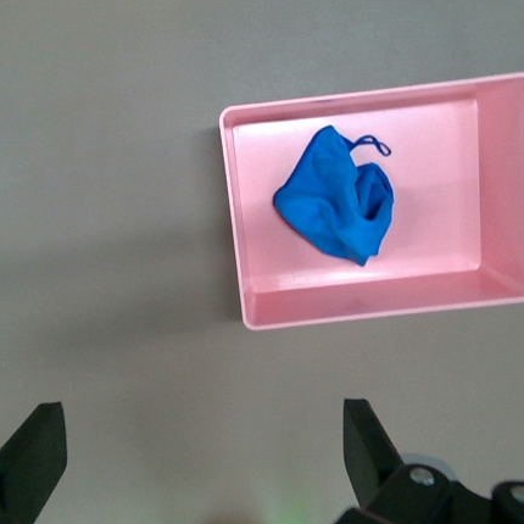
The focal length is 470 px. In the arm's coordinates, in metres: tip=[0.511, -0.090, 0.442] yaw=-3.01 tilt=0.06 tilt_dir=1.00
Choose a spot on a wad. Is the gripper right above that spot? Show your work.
Wad: pixel (336, 207)
Where the gripper would land: (234, 241)
Error right in the picture ≈ 0.117 m
Error up in the picture ≈ 0.030 m
Picture right, in the arm's axes = (cos(yaw), sin(yaw)) = (cos(-3.01), sin(-3.01)) = (-0.991, -0.131)
Picture up, in the arm's axes = (-sin(yaw), cos(yaw)) = (0.131, -0.991)
Move = error right · picture right + error up · picture up = 0.117 · (-0.991, -0.131) + 0.030 · (0.131, -0.991) = (-0.112, -0.045) m
Goal = tip + move = (0.511, -0.090) + (-0.112, -0.045) = (0.399, -0.135) m
Distance to move = √((-0.112)² + (-0.045)²) = 0.121 m
Lined up (within 0.02 m)? 0.121 ≥ 0.02, so no
